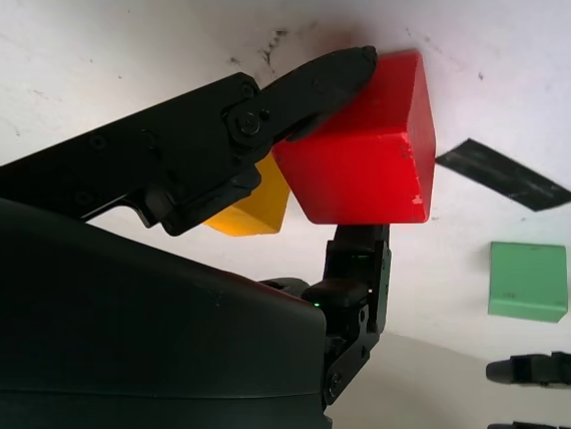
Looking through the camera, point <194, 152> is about 8 centimeters away.
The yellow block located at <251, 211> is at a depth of 21 centimeters.
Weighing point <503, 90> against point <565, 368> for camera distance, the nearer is point <503, 90>.
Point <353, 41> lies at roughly 15 centimeters from the camera.
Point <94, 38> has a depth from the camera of 19 centimeters.
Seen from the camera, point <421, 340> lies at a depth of 84 centimeters.
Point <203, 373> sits 7 centimeters from the camera.
